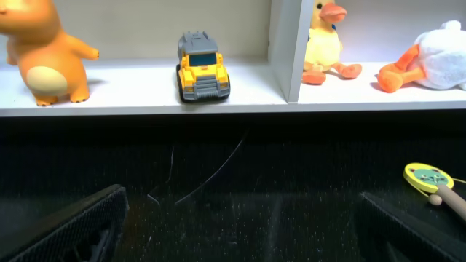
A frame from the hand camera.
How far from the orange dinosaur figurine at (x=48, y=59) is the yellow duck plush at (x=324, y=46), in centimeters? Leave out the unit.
36.1
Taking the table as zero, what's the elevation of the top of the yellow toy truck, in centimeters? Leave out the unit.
16.3
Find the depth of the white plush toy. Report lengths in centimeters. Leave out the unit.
29.8
